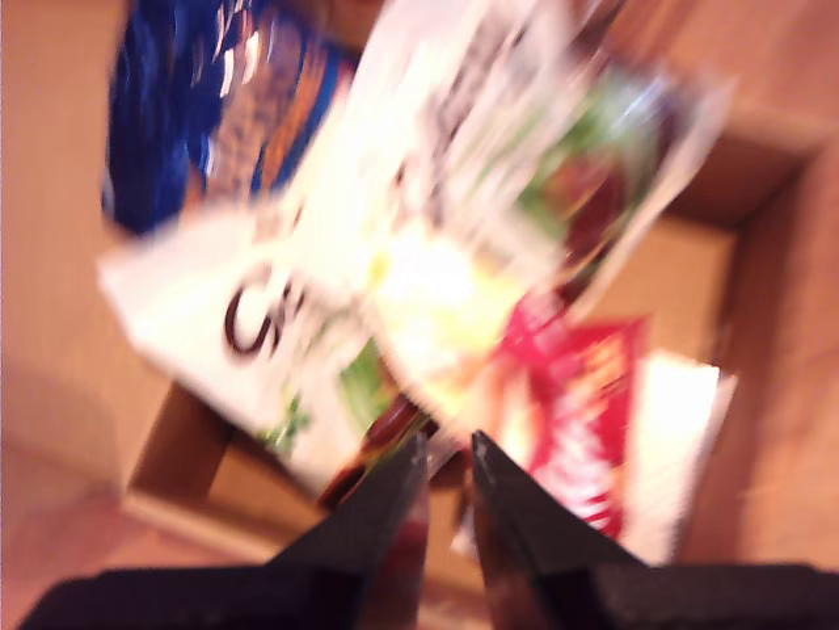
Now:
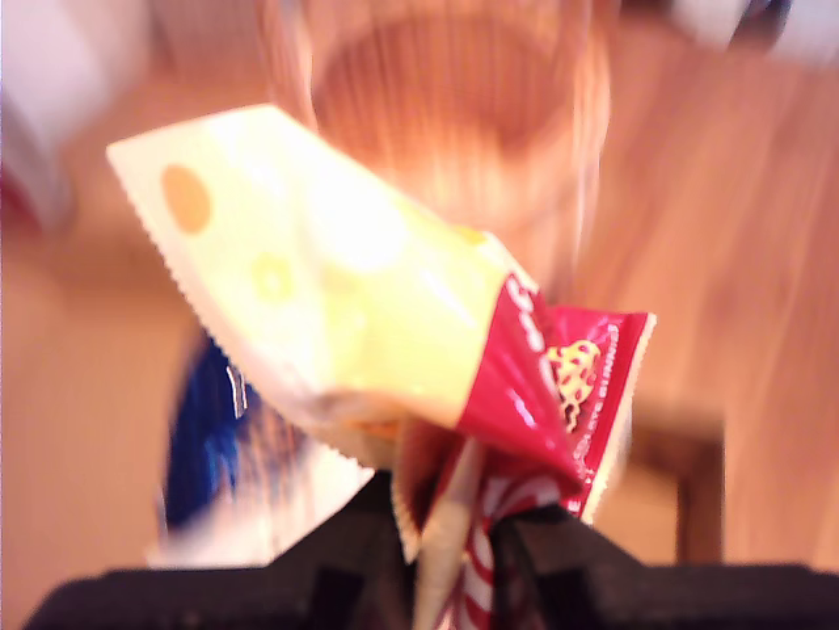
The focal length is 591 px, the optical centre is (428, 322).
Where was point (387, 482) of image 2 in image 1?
on the gripper
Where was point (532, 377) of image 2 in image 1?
moved
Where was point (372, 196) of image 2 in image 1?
moved
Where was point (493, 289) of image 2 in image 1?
moved
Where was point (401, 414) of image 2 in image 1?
moved
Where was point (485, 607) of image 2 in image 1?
moved
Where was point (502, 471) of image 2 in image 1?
on the gripper
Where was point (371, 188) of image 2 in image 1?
moved
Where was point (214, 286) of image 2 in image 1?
moved
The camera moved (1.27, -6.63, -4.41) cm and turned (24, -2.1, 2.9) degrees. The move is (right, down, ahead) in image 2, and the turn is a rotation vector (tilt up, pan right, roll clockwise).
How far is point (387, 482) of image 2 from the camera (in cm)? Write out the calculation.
In image 1: it moves with the camera, so can't triangulate
Estimated depth ≈ 10.4 cm
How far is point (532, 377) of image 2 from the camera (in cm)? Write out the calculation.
In image 1: it moved, so can't triangulate
Estimated depth ≈ 8.6 cm
